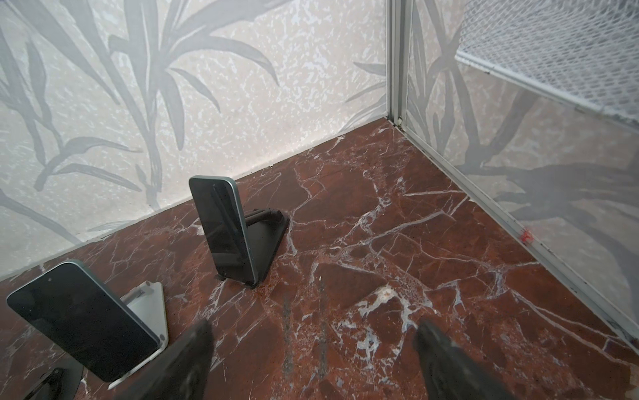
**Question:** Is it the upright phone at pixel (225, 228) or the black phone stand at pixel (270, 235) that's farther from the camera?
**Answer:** the black phone stand

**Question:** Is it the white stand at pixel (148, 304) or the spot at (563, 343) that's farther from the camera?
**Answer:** the white stand at pixel (148, 304)

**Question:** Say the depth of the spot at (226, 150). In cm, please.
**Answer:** approximately 50 cm

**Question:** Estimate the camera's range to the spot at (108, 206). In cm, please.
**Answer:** approximately 51 cm

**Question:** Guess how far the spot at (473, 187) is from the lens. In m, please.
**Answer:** approximately 0.39 m

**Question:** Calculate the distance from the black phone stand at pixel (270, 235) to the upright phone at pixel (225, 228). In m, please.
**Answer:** approximately 0.10 m

